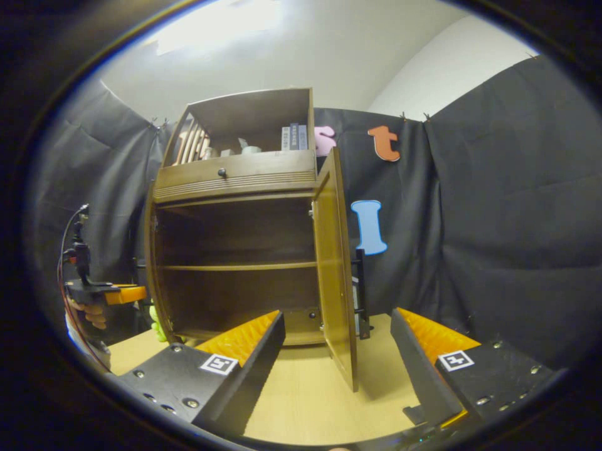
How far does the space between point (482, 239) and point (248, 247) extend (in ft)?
3.531

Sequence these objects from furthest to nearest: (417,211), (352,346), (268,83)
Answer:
1. (268,83)
2. (417,211)
3. (352,346)

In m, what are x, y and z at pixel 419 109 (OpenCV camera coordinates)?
(0.919, -1.119, 1.196)

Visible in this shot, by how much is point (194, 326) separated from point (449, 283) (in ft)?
4.074

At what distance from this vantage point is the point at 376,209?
97.4 cm

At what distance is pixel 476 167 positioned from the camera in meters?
0.664

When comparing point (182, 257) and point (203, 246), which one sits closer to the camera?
point (182, 257)

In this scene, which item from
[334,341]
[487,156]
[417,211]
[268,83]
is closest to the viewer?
[334,341]

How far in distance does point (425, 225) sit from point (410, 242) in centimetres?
15.0

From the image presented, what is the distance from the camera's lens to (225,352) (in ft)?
0.280

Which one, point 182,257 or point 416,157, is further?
point 416,157

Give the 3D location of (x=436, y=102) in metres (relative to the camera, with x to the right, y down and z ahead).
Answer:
(0.948, -1.084, 0.983)

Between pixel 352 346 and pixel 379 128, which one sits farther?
pixel 379 128

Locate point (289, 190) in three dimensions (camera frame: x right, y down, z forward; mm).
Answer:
(-36, -115, 579)

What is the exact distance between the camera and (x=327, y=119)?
1.062m

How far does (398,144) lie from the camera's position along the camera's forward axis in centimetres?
104.6

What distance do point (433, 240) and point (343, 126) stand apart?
0.916m

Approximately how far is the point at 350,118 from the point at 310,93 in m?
0.467

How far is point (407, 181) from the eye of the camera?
98.6 centimetres

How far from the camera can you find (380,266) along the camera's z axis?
3.075 feet

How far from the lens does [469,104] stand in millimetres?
627

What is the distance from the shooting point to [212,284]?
86.7 cm

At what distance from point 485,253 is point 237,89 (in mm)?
2772
